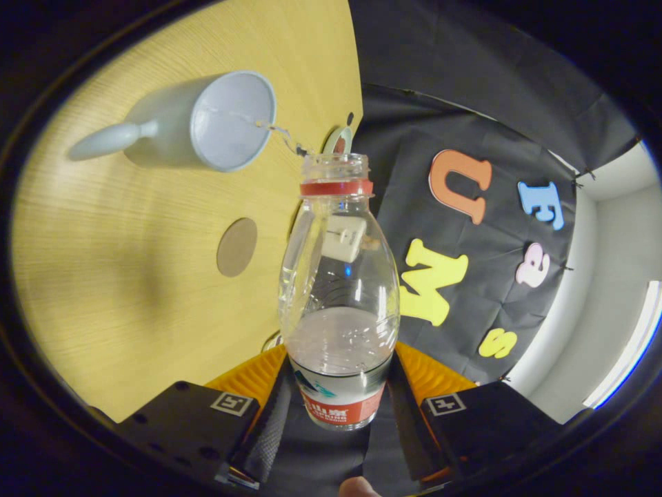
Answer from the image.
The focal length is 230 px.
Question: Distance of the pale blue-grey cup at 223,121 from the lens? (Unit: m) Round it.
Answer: 0.11

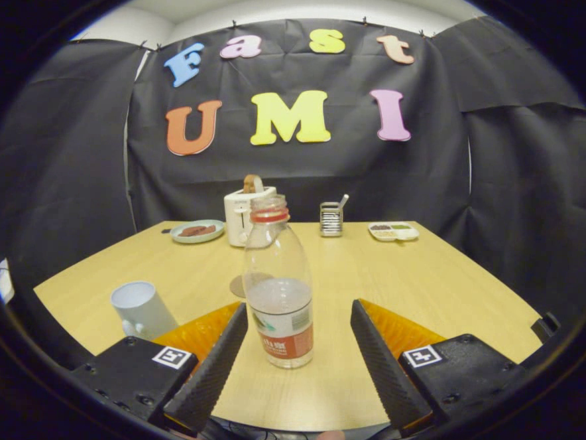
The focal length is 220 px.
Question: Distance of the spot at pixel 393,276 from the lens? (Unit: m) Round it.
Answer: 0.37

